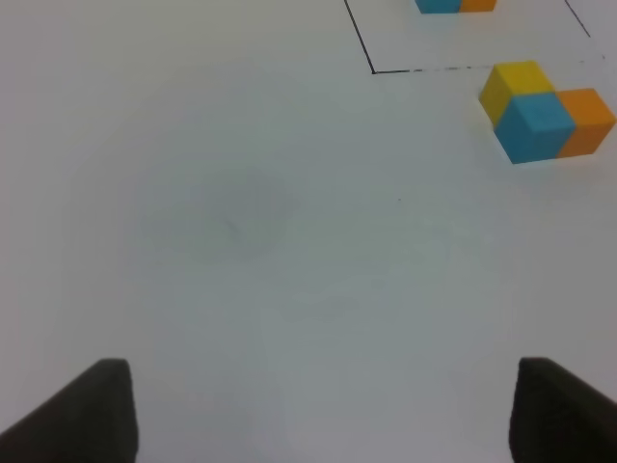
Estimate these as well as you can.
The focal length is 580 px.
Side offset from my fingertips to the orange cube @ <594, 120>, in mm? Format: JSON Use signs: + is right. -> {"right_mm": 217}
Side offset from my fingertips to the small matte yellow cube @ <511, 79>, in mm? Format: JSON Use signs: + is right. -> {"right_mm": 162}
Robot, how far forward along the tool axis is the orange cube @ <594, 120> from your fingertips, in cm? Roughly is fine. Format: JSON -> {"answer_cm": 35}
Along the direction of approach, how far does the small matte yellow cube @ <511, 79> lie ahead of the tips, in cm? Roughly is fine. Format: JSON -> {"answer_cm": 39}
